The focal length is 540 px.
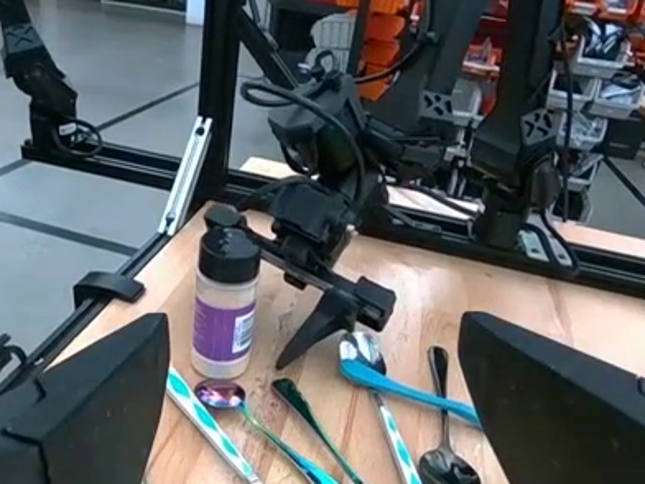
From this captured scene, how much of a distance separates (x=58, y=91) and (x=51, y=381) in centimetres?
70.0

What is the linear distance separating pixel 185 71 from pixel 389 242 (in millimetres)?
4182

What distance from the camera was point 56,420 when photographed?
0.060 meters

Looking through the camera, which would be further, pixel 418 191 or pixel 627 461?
pixel 418 191

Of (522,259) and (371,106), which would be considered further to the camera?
(522,259)

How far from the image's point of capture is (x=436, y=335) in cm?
51.6

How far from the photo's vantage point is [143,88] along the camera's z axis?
381.5 centimetres

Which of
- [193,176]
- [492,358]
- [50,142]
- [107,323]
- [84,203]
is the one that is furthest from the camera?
[84,203]

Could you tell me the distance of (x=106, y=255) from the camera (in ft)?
6.498

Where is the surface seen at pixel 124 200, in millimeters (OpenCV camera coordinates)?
(-931, -197, 2413)

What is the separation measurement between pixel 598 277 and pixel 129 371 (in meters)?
0.666

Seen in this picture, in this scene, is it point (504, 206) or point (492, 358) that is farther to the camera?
point (504, 206)

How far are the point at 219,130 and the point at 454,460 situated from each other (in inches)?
17.57

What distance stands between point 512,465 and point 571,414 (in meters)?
0.020

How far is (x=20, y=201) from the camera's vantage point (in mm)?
2240

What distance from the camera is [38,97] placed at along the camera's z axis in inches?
25.77

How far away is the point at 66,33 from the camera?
4.874 meters

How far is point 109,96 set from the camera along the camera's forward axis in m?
3.547

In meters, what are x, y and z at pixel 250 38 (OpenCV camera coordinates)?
(-0.081, -0.227, 0.590)

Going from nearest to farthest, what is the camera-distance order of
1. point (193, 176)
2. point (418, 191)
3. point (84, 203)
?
point (193, 176), point (418, 191), point (84, 203)

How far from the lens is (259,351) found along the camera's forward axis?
0.447 meters

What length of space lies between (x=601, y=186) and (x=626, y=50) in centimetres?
176.2

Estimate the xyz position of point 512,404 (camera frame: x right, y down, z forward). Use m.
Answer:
(0.031, 0.027, 0.092)
